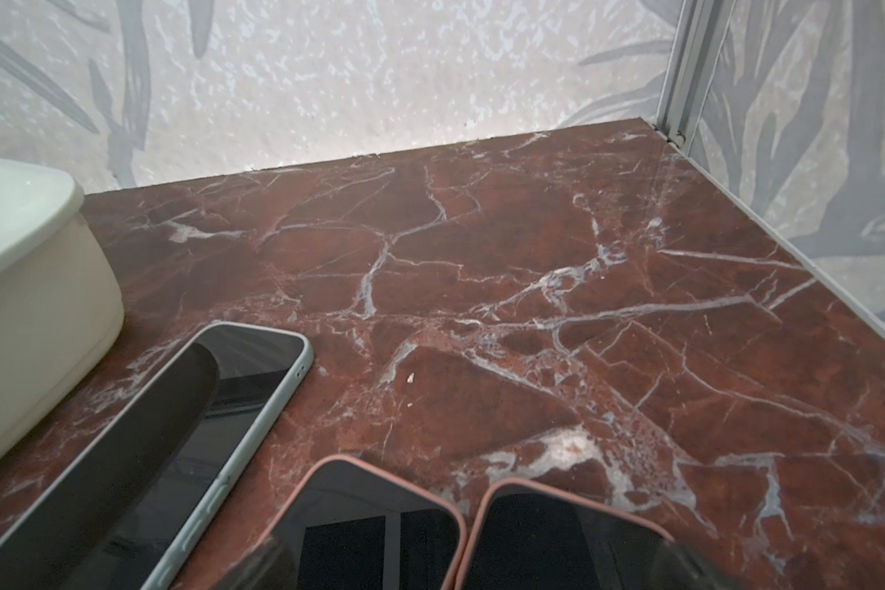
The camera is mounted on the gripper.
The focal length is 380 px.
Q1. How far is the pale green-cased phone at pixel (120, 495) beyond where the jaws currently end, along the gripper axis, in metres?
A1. 0.057 m

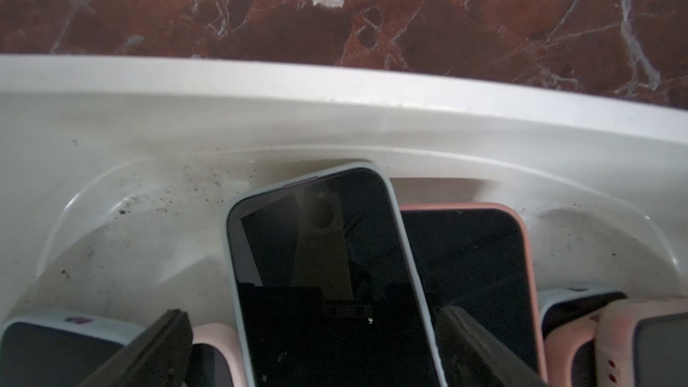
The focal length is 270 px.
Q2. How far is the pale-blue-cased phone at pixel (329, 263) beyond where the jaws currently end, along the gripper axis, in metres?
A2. 0.021 m

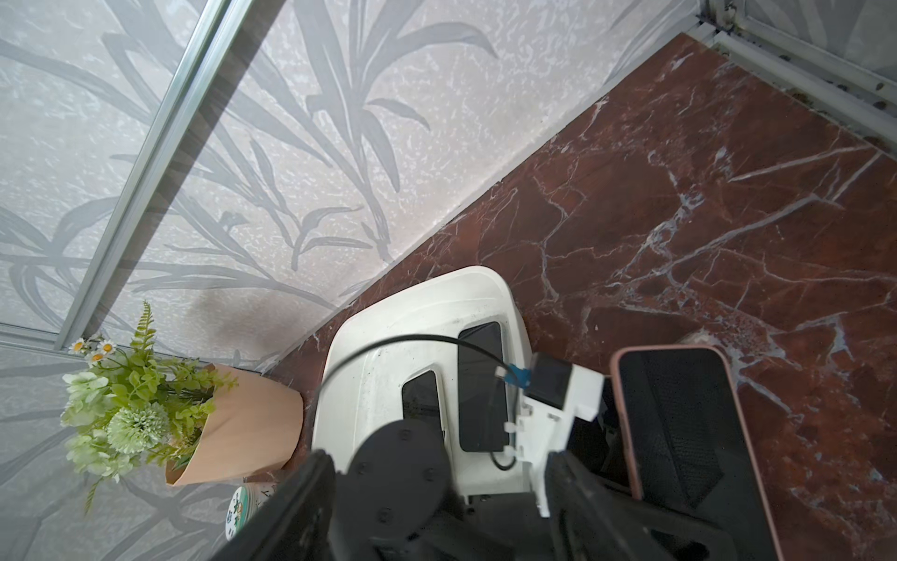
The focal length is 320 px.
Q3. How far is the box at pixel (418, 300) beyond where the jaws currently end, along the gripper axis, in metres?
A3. 0.340 m

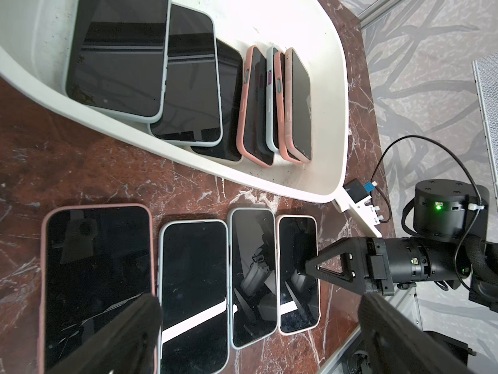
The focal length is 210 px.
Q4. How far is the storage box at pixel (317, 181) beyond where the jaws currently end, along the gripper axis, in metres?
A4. 0.220 m

